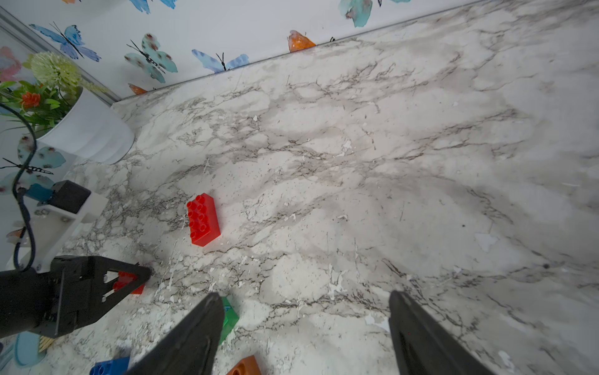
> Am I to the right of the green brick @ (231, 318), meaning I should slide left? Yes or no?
yes
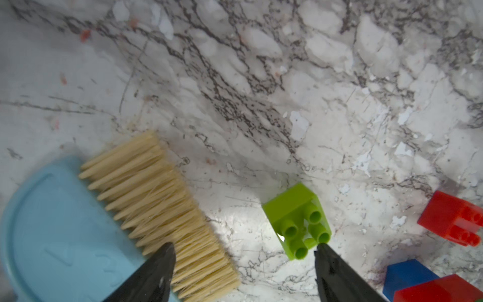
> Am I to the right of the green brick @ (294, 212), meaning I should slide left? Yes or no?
no
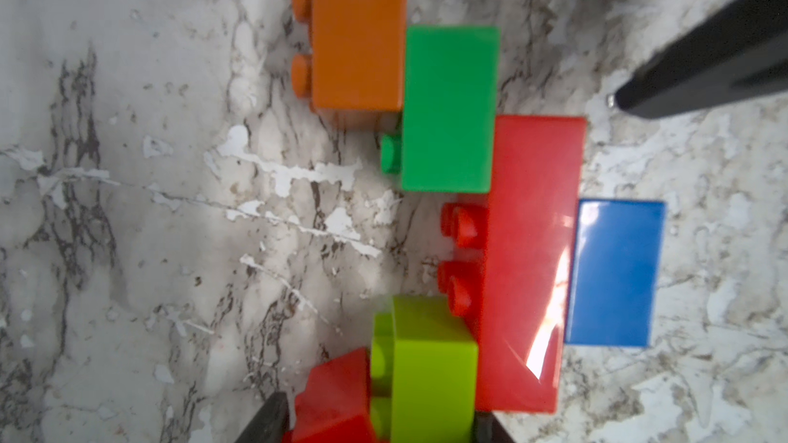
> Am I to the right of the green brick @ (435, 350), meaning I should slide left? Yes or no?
no
